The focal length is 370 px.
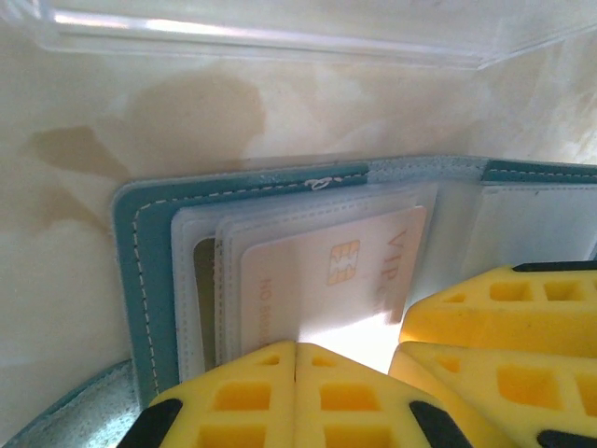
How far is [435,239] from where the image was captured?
0.363 feet

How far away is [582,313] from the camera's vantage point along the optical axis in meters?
0.08

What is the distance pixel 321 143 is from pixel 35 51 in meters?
0.05

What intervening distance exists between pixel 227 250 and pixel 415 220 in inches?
2.15

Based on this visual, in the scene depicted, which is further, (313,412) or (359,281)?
(359,281)

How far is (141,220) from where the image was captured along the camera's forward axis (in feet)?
0.22

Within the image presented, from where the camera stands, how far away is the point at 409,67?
0.285ft

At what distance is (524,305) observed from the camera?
91 mm

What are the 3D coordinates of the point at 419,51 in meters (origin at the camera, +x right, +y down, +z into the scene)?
(0.030, -0.042, 0.086)

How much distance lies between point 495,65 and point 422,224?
50mm

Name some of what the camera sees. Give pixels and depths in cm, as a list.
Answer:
- credit card (326, 280): 9.0 cm
- tray (280, 37): 6.8 cm

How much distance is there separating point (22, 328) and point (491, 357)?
0.09 m

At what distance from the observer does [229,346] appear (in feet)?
0.27

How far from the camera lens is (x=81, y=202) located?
2.47 inches

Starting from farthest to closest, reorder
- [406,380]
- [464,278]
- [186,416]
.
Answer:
[464,278], [406,380], [186,416]

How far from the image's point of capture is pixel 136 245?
6.7 centimetres

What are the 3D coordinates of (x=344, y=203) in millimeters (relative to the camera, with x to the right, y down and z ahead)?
(12, -6, 85)

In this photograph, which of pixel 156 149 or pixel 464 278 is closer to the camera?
pixel 156 149
